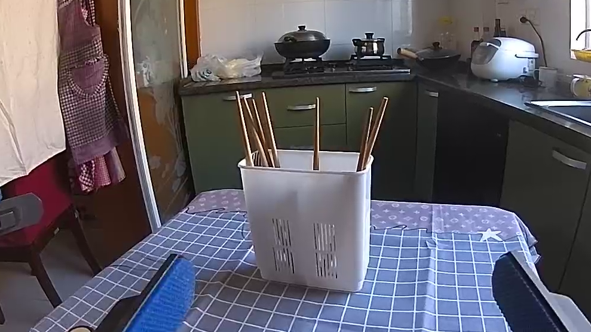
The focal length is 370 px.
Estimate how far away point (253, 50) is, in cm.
228.3
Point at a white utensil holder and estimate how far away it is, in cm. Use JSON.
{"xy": [310, 221], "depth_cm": 39.8}
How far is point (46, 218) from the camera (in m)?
1.121
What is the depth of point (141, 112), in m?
1.352
